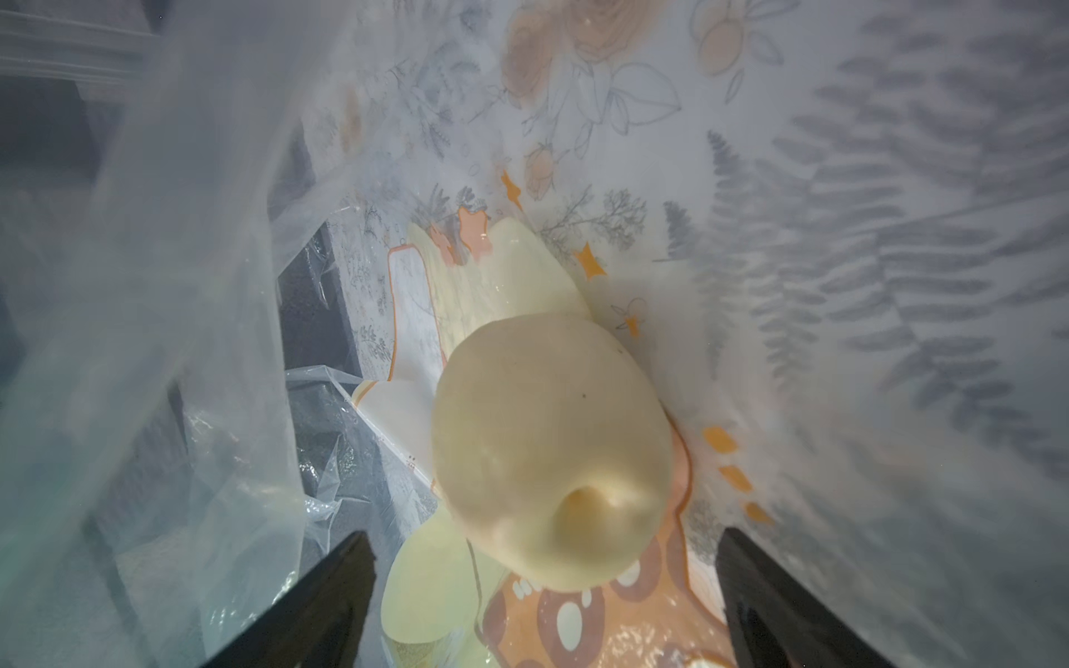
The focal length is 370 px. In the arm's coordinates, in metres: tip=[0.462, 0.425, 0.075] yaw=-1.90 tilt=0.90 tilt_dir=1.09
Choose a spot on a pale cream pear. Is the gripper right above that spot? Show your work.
Pale cream pear: pixel (549, 452)
Where the gripper would land: (610, 501)
Gap right in the image ≈ -0.008 m
Gap up in the image ≈ 0.018 m
Image right, in the arm's axes = (cos(yaw), sin(yaw)) = (cos(-1.90), sin(-1.90)) = (-0.323, -0.946)
Image up, in the arm's axes = (-sin(yaw), cos(yaw)) = (0.946, -0.323)
Move = gap right × image right + gap up × image up = -0.008 × (-0.323, -0.946) + 0.018 × (0.946, -0.323) = (0.020, 0.002) m
New position = tip + move = (0.462, 0.425) + (0.020, 0.002) = (0.482, 0.427) m
Distance to move = √(0.020² + 0.002²) = 0.02010 m
Lined up (within 0.02 m)? 0.02010 ≥ 0.02, so no
